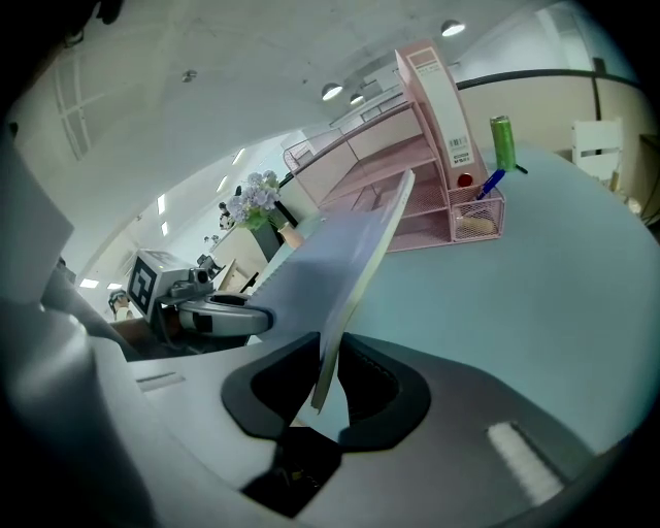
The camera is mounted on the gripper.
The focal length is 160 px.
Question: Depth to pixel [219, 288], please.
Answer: 1170 millimeters.

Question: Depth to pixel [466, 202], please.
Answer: 225 millimeters.

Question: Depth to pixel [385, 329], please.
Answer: 219 millimeters.

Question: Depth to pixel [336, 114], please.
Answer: 4604 millimeters.

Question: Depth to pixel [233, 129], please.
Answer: 2194 millimeters.

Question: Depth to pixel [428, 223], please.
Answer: 318 millimeters.

